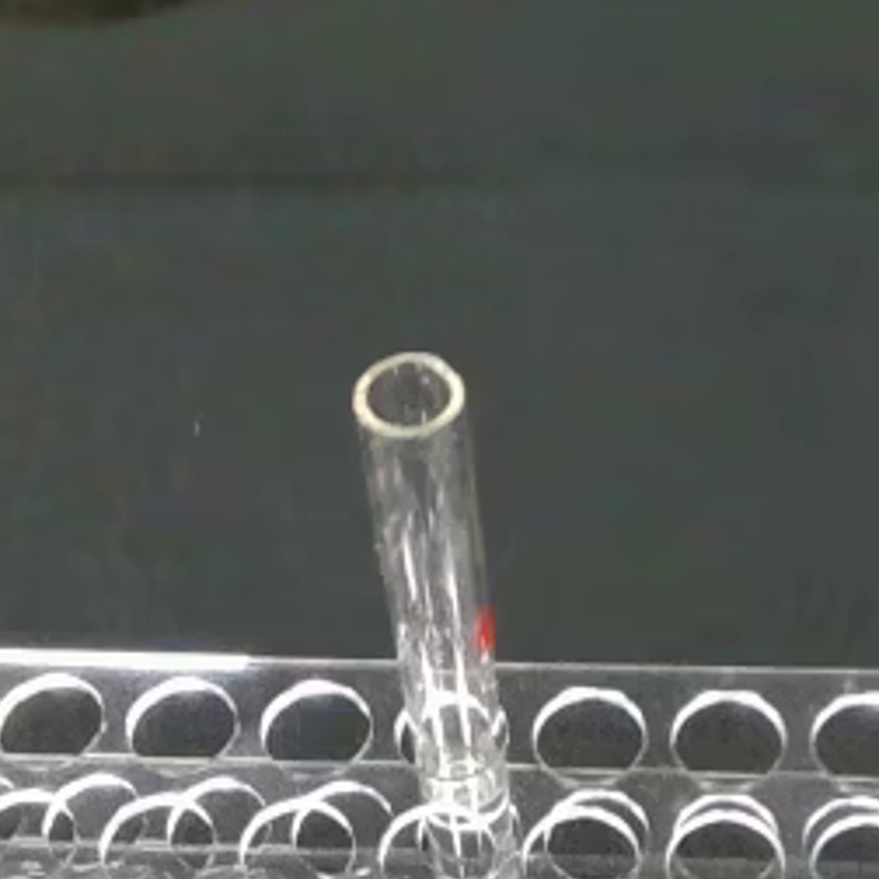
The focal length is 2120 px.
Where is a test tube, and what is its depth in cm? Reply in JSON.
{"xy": [409, 402], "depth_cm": 31.3}
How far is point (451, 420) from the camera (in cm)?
30.2
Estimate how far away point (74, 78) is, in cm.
58.0
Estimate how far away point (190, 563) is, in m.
0.483
